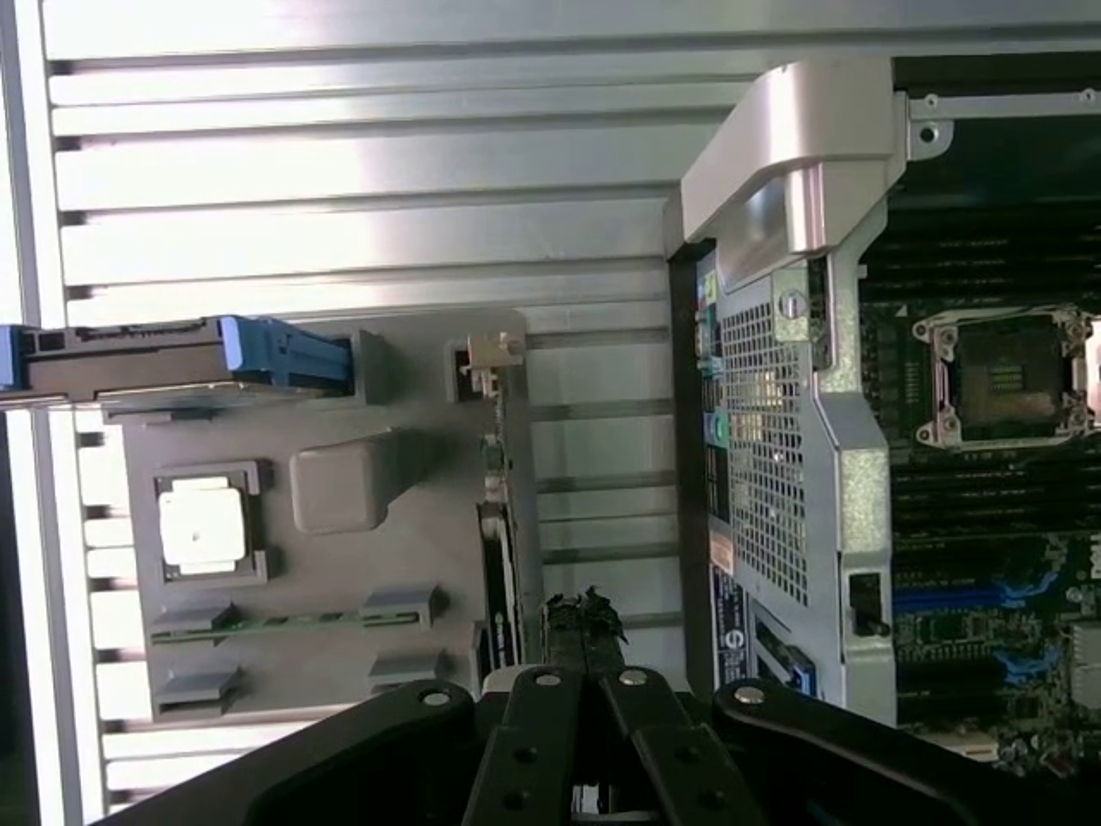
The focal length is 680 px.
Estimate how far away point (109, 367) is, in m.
0.209
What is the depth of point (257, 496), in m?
0.357
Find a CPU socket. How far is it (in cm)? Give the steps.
Position in the image: (1010, 379)
Endpoints: (933, 380), (1087, 375)
Size in pixels = √((1087 - 933)² + (380 - 375)²) = 154 px
True size ≈ 8.3 cm
Depth = focal length × true size / size in pixels = 680 × 8.3 / 154 = 36.6 cm
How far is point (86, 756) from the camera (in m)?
0.372
